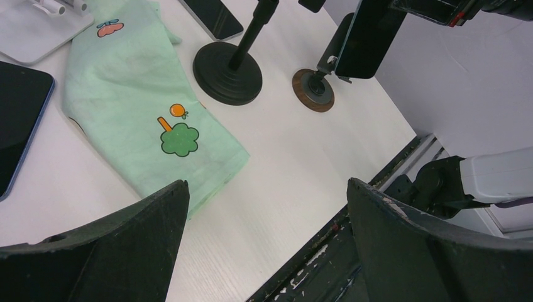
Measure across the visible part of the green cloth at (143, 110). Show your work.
Physical span: about 25.7 cm
Edges: (90, 27), (203, 203)
Apparent span = sqrt((203 - 90)^2 + (203 - 27)^2) = 209 px
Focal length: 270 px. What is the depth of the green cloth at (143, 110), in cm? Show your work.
Distance from the camera = focal length * physical span / apparent span = 270 * 25.7 / 209 = 33.2 cm
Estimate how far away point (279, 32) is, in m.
0.55
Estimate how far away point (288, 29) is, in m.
0.56
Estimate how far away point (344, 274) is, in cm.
38.6
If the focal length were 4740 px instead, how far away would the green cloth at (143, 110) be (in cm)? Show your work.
Distance from the camera = focal length * physical span / apparent span = 4740 * 25.7 / 209 = 582.9 cm
